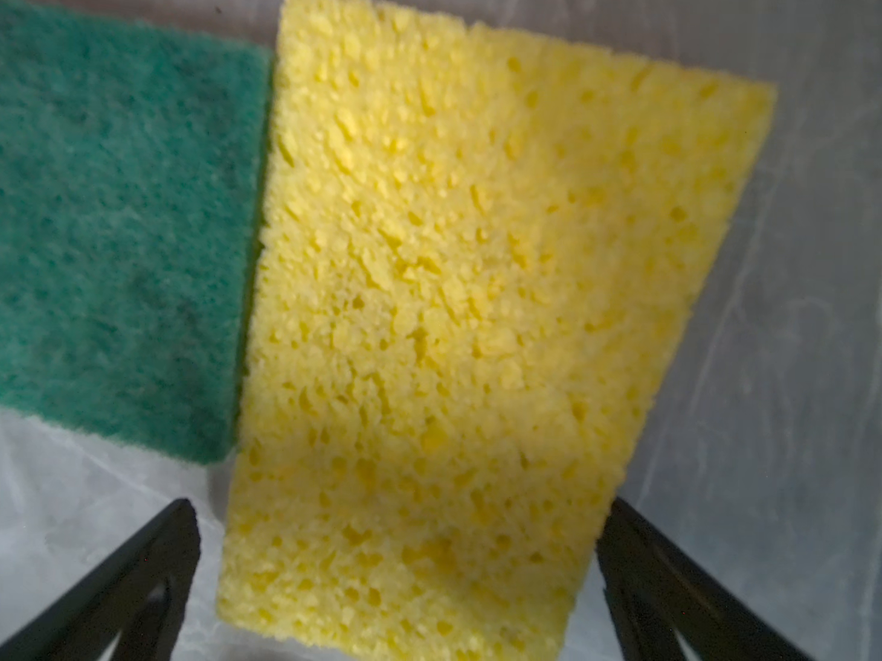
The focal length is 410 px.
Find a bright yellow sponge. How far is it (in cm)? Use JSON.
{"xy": [508, 179], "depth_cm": 6.8}
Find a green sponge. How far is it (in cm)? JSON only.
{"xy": [49, 143], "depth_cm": 6.8}
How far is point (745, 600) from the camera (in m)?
0.104
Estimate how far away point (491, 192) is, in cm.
6.8
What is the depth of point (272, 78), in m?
0.067
